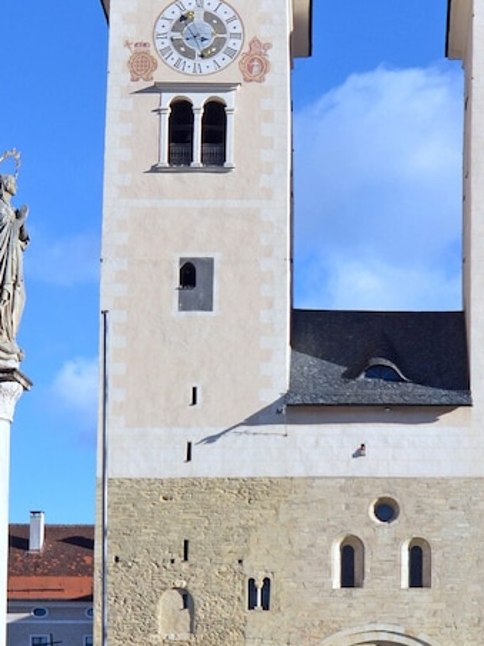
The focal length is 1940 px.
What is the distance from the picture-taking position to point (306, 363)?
36.0 metres

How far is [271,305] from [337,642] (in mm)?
6124

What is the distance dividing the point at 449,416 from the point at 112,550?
644 centimetres

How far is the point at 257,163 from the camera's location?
1409 inches

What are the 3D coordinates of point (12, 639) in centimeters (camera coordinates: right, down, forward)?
(-691, 952, 5928)

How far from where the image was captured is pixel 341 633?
34345 mm

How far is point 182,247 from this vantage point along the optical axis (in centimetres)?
3546

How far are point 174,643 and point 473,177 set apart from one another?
10.0m

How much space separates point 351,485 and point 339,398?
1567 mm

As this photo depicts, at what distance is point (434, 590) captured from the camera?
34.2 metres

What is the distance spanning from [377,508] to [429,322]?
14.1ft

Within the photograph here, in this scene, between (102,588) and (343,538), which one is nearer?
(102,588)

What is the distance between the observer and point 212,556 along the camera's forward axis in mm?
34230

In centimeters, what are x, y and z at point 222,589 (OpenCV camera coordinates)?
(-34, 466, 3420)

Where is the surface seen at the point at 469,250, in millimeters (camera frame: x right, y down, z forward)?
(4261, -1353, 36217)

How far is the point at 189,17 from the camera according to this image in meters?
36.4

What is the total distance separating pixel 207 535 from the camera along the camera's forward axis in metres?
34.3

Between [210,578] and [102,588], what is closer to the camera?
[102,588]

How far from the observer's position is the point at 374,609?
34.4m

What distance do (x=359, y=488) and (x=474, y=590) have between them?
2.72 meters
